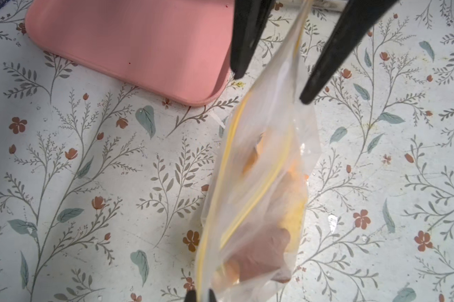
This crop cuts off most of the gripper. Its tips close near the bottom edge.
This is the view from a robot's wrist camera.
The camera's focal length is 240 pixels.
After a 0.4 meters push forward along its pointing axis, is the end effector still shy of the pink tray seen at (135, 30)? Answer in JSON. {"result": false}
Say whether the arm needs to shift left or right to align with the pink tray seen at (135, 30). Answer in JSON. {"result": "left"}
